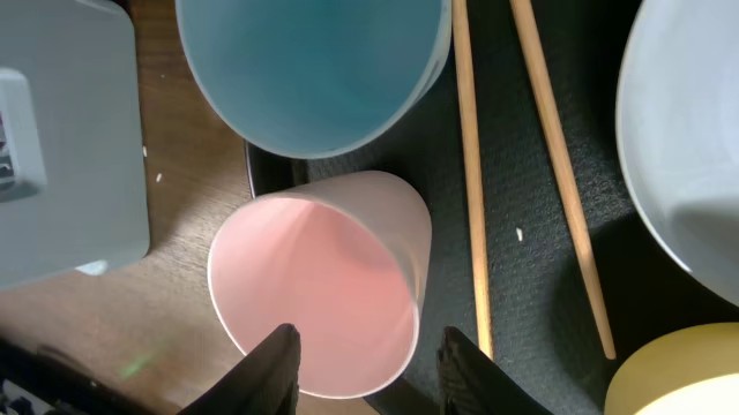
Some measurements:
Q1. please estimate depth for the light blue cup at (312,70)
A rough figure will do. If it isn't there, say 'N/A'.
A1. approx. 152 mm

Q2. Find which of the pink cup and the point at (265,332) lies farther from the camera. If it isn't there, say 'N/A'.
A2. the pink cup

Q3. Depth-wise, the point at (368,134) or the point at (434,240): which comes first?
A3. the point at (368,134)

